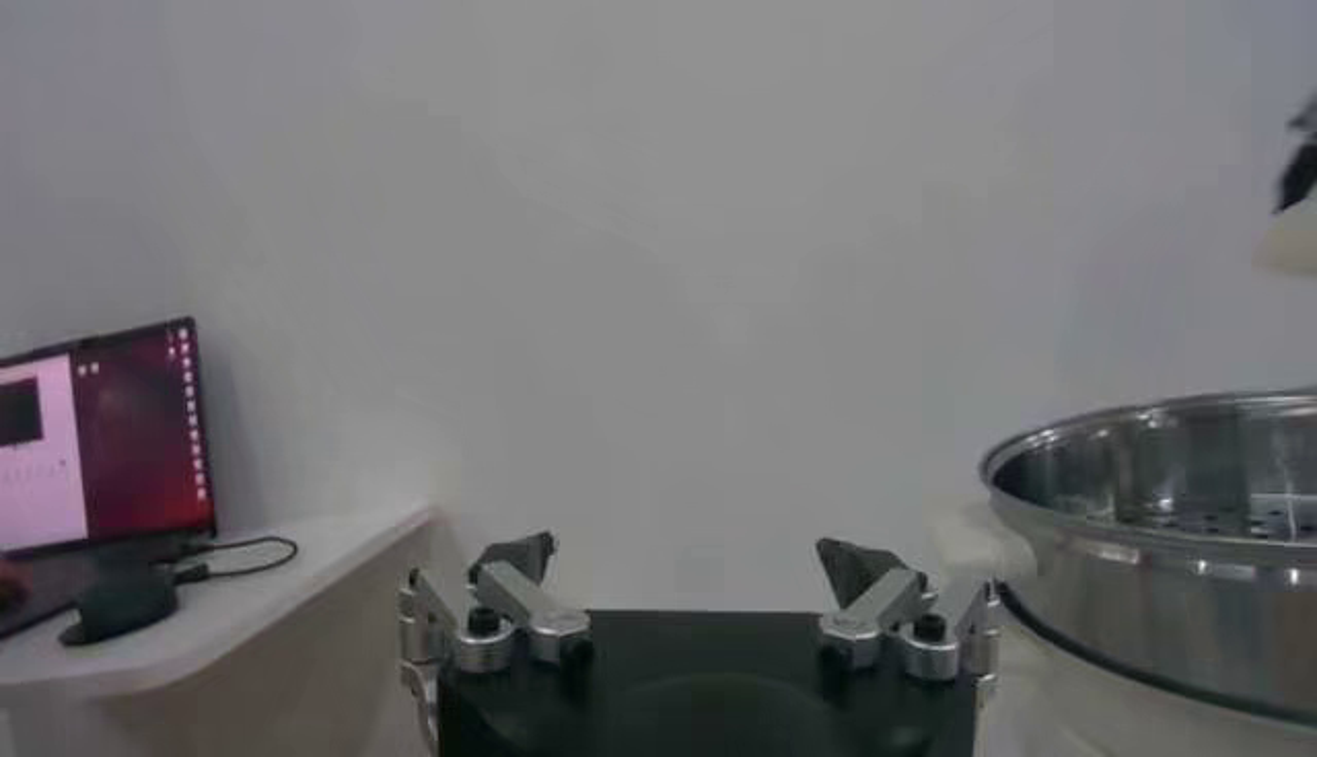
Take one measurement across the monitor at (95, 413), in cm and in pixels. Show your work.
True size: about 23.7 cm
Endpoints: (88, 339), (109, 539)
Size in the image = sqrt((109 - 88)^2 + (539 - 339)^2) = 201 px
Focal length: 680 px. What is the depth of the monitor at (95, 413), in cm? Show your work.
Depth = focal length * true size / size in the image = 680 * 23.7 / 201 = 80.2 cm
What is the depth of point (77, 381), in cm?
79.8
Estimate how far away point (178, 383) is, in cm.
76.8
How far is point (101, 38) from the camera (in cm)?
77.9
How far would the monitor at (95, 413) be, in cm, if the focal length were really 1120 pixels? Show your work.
Depth = focal length * true size / size in the image = 1120 * 23.7 / 201 = 132.1 cm
